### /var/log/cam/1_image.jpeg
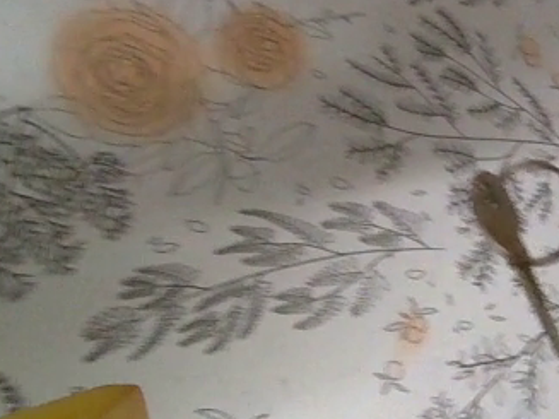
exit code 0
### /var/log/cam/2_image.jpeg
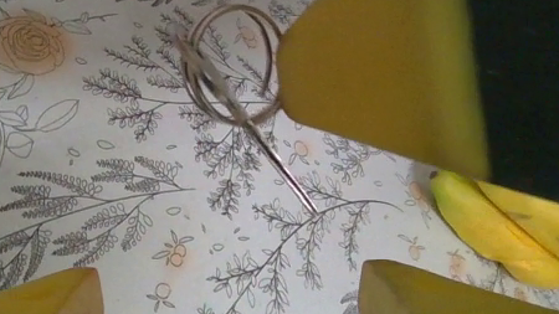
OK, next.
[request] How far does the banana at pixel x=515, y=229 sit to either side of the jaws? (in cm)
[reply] 16.9cm right, roughly.
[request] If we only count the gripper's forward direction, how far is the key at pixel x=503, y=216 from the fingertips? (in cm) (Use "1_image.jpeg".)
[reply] 13.7cm from the fingertips.
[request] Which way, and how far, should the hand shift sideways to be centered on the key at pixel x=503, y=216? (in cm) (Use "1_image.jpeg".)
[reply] Maybe 4.8cm right.
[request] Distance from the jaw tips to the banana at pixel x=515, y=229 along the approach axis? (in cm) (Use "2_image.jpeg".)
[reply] About 15.3cm along the axis.
